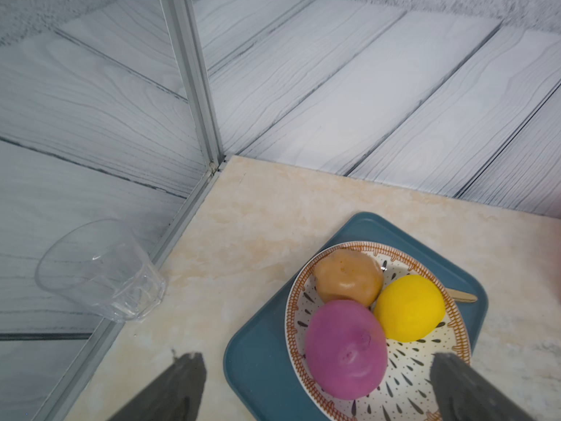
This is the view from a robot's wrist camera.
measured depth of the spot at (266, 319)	296 millimeters
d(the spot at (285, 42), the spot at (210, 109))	179 millimeters
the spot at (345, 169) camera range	484 millimeters
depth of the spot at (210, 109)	476 millimeters
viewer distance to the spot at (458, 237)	376 millimeters
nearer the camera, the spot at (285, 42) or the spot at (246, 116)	the spot at (285, 42)
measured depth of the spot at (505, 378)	247 millimeters
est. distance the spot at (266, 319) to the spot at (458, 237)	332 millimeters
